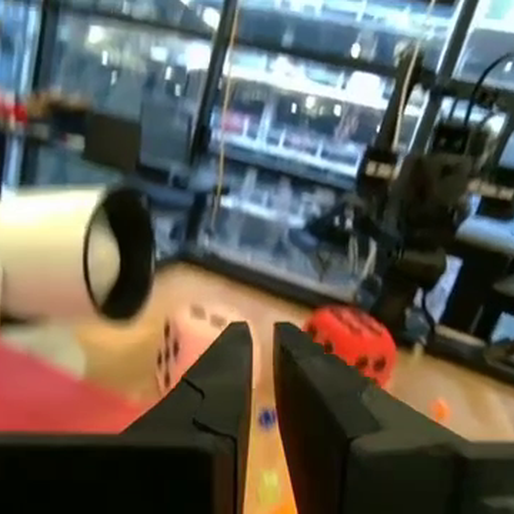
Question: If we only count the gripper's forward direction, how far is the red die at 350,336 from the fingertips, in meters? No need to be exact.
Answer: 0.32 m.

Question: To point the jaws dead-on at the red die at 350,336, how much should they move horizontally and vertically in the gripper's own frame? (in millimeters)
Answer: Right 127 mm, down 175 mm.

